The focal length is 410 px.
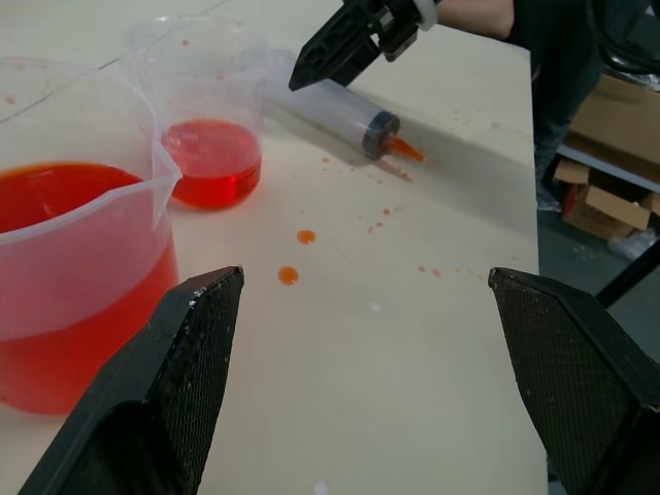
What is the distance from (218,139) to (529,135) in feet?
1.051

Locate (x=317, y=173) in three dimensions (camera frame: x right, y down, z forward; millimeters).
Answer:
(-9, -56, 306)

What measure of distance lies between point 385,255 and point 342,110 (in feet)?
0.421

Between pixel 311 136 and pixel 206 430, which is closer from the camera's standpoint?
pixel 206 430

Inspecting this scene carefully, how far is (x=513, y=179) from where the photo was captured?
34.6cm

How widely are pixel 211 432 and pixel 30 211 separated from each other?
0.137m

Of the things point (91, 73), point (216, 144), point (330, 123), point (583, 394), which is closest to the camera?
point (583, 394)

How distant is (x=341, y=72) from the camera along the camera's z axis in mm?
320

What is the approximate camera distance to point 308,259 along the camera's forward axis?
25.0 cm

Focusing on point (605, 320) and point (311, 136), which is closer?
point (605, 320)

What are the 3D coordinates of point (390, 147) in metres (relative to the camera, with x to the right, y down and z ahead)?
(0.050, -0.084, 0.336)

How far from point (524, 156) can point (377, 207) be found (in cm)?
17.9

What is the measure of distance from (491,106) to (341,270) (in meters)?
0.304

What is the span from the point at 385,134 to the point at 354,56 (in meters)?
0.063

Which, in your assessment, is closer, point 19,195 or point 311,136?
point 19,195

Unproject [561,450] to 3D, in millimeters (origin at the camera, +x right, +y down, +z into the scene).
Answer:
(42, 36, 72)

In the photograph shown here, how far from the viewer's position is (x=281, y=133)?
33.3cm

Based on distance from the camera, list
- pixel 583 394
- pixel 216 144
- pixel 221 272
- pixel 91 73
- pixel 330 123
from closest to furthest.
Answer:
pixel 583 394, pixel 221 272, pixel 91 73, pixel 216 144, pixel 330 123

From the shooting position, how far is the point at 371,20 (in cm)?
26.8

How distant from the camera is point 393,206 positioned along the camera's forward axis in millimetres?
296

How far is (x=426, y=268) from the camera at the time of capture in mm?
260

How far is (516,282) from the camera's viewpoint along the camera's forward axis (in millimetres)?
91

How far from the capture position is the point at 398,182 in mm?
317
